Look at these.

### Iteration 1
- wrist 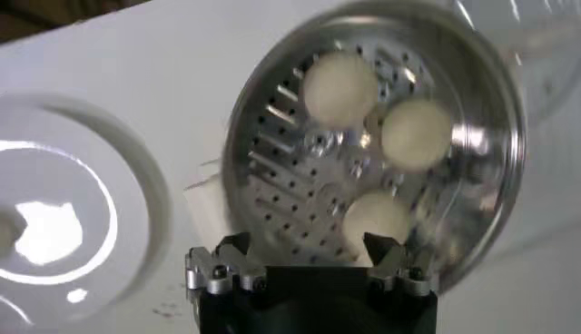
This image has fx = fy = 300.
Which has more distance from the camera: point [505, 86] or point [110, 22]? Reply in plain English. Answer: Point [110, 22] is further away.
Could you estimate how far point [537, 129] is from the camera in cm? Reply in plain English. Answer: 58.9cm.
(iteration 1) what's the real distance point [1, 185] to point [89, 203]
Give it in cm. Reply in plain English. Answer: About 10.3cm, straight-line.

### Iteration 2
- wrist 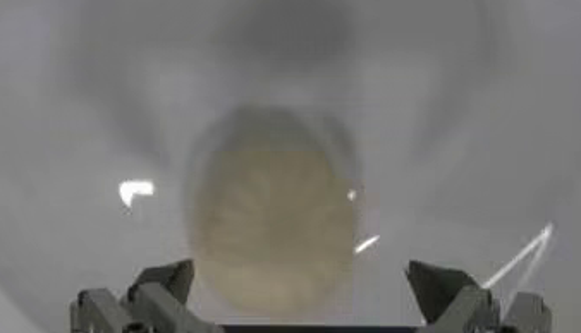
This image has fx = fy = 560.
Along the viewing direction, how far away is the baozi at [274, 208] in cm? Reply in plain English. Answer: Depth: 27.6cm.
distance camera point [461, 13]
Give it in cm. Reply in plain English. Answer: I'd say 26.7cm.
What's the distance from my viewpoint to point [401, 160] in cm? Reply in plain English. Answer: Depth: 28.2cm.
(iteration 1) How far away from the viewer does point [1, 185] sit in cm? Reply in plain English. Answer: Somewhere near 38.5cm.
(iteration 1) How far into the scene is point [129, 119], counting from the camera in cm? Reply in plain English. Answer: 41.0cm or so.
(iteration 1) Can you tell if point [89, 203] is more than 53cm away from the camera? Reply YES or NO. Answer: NO
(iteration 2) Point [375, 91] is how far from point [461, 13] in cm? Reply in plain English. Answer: Roughly 5.5cm.
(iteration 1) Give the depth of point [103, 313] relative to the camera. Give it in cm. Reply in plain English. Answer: Looks like 44.7cm.
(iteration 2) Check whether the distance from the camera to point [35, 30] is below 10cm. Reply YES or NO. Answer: NO
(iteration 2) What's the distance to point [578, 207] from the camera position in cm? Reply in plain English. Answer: About 29.6cm from the camera.
